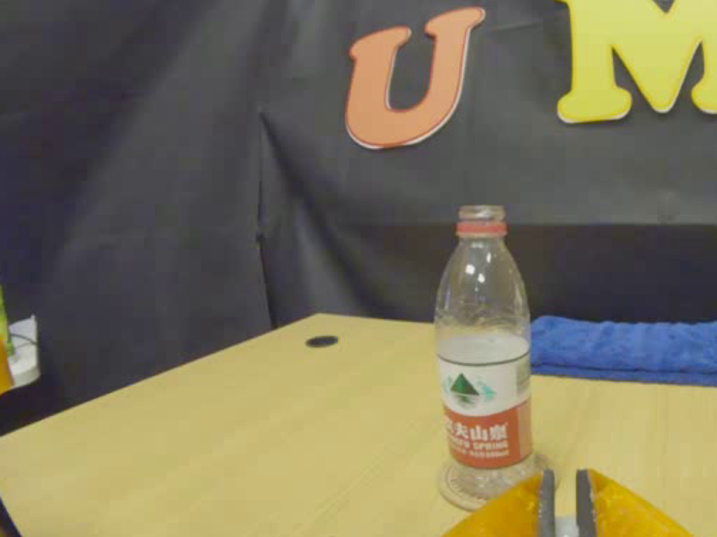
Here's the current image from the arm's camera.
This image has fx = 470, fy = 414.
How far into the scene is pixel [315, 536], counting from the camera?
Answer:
around 272 mm
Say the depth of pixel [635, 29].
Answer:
around 500 mm
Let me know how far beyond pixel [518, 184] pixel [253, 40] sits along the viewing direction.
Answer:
around 406 mm
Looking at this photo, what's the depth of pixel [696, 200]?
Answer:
around 472 mm
